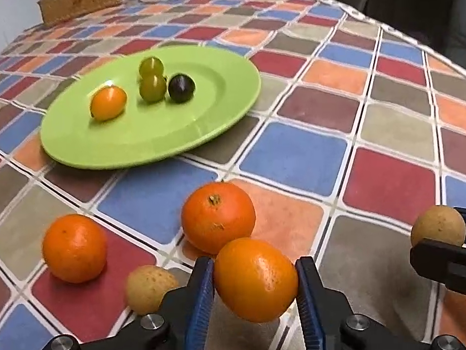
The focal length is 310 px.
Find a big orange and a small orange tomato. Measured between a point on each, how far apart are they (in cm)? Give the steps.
Big orange: pixel (217, 216), depth: about 15.2 cm
Small orange tomato: pixel (109, 100), depth: about 24.6 cm
Offset in the image plane: about 14.4 cm
Depth offset = 24.6 - 15.2 = 9.4 cm
Straight-line distance = sqrt(offset in the image plane^2 + depth offset^2) = sqrt(14.4^2 + 9.4^2) = 17.2 cm
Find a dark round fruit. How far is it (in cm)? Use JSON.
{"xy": [181, 85], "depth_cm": 26.3}
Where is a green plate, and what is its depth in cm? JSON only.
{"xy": [151, 132], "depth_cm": 24.2}
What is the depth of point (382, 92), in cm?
29.6
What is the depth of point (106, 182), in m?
0.210
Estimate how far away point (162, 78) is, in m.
0.271
